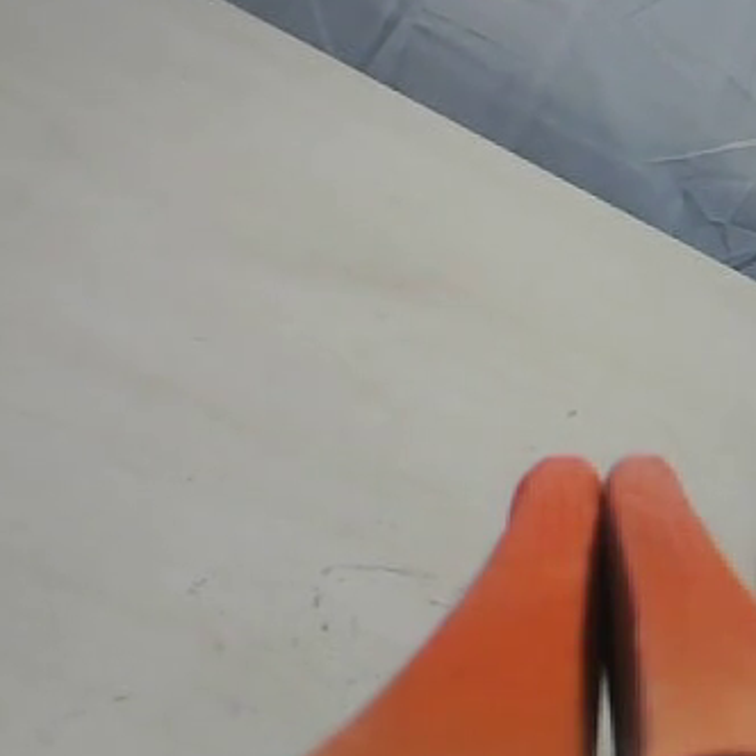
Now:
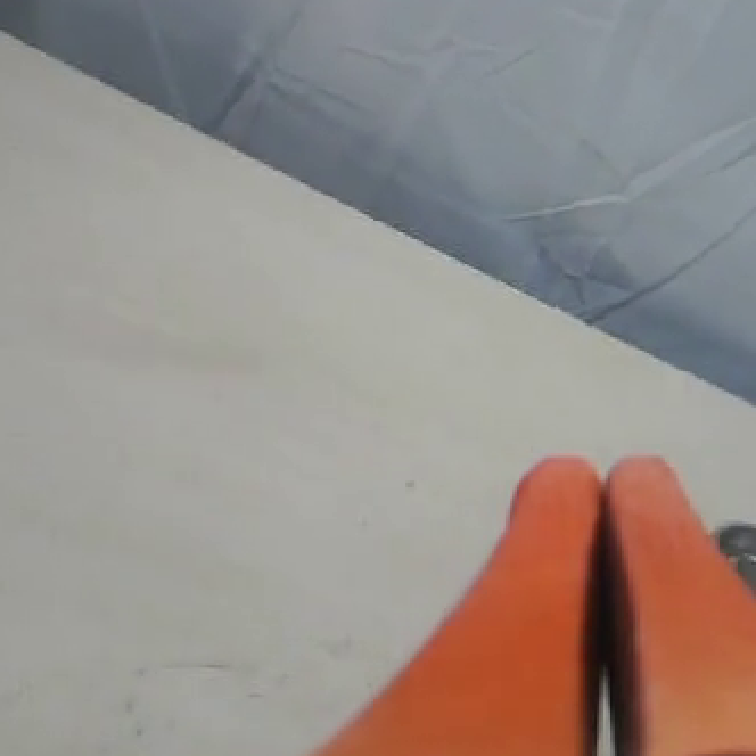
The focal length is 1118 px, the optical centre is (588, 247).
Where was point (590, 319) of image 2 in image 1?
[738, 267]
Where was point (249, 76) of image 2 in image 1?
[396, 17]
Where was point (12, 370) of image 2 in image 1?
[187, 281]
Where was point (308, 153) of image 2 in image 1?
[453, 95]
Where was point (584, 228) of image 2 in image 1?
[730, 174]
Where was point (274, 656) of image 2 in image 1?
[447, 571]
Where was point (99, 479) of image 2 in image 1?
[272, 389]
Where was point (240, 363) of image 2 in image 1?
[400, 288]
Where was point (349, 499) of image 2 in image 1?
[511, 425]
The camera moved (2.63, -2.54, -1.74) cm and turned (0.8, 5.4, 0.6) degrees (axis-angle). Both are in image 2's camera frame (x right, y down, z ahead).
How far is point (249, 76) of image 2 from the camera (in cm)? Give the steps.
Match in image 1: (396, 17)
Lens distortion: small
With the camera's turn undone = (396, 17) rotated by (-0.8, -5.4, -0.6) degrees = (284, 31)
Disparity in y = 31 - 76 = -45 px
Pixels from centre = 31 - 247 = -216 px
Depth = (focal length × move down - pixels from centre × move ahead) / disparity = (1118 × (-2.54) - (-216) × (-1.74)) / (-45) = (-2839.72 - 375.84) / (-45) = -3215.56 / (-45) = 71.5 cm
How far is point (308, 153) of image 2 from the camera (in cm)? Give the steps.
Match in image 1: (453, 95)
Lens distortion: small
With the camera's turn undone = (453, 95) rotated by (-0.8, -5.4, -0.6) degrees = (343, 111)
Disparity in y = 111 - 153 = -42 px
Pixels from centre = 111 - 247 = -136 px
Depth = (focal length × move down - pixels from centre × move ahead) / disparity = (1118 × (-2.54) - (-136) × (-1.74)) / (-42) = (-2839.72 - 236.64) / (-42) = -3076.36 / (-42) = 73.2 cm
